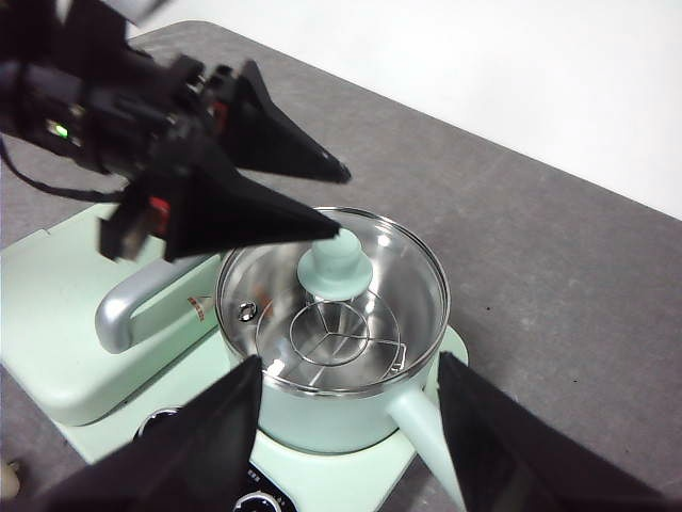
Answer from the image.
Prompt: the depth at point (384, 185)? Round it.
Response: 64 centimetres

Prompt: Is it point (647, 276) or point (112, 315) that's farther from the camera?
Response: point (647, 276)

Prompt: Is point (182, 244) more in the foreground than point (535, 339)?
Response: yes

